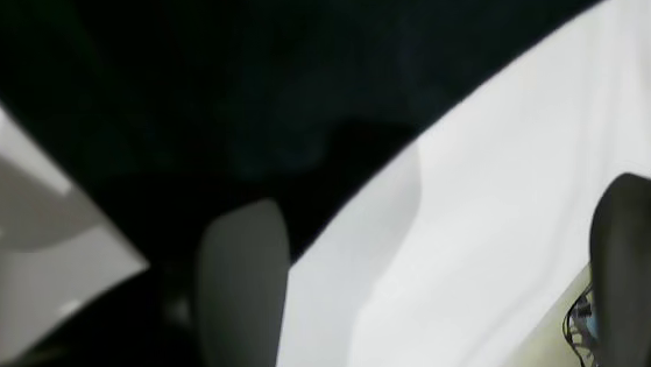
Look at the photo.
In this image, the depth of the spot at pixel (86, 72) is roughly 13.1cm.
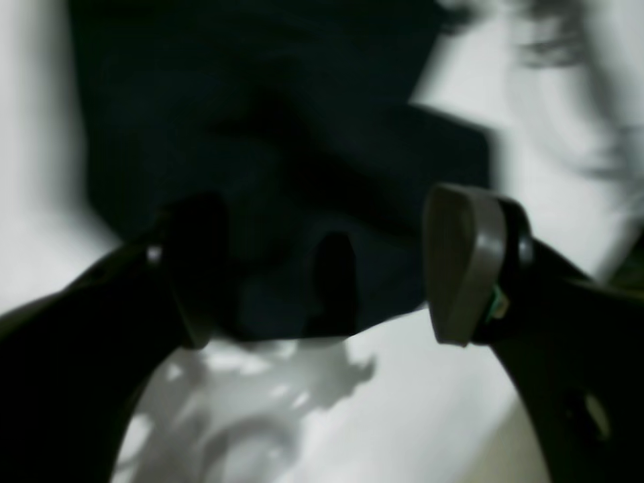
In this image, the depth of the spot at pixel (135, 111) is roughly 20.6cm.
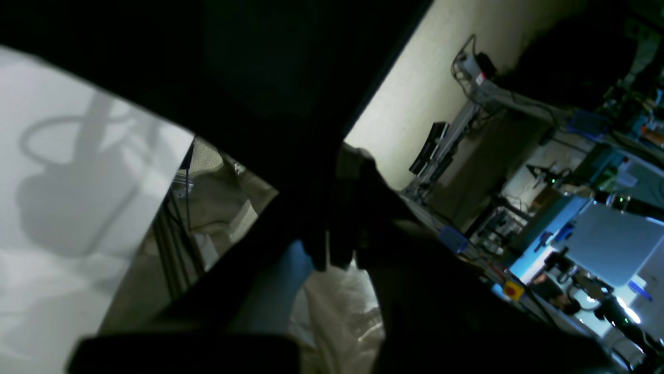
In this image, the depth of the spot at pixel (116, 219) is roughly 20.2cm.
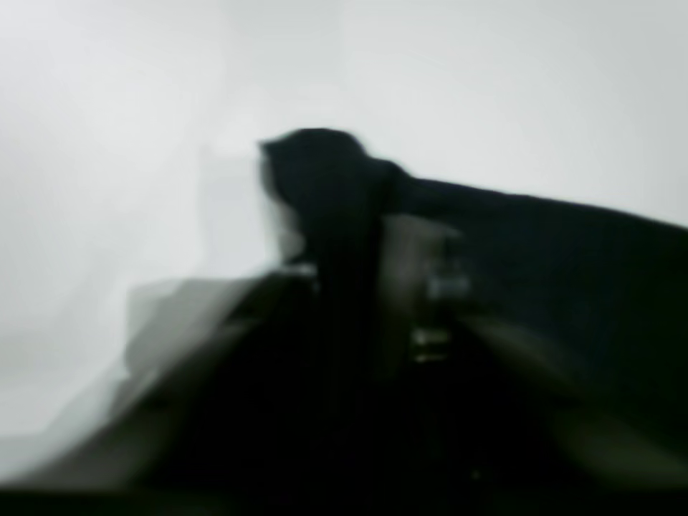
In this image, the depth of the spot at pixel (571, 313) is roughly 12.2cm.
